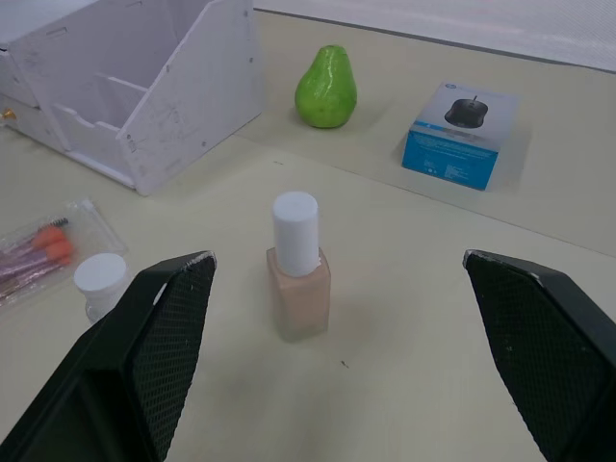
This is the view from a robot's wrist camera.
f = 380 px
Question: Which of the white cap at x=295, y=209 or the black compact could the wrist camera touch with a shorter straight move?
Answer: the white cap

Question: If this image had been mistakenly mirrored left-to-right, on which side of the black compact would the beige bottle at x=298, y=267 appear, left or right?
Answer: right

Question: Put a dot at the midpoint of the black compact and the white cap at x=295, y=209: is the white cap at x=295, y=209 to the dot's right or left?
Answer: left

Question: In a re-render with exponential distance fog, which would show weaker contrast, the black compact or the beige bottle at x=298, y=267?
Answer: the black compact

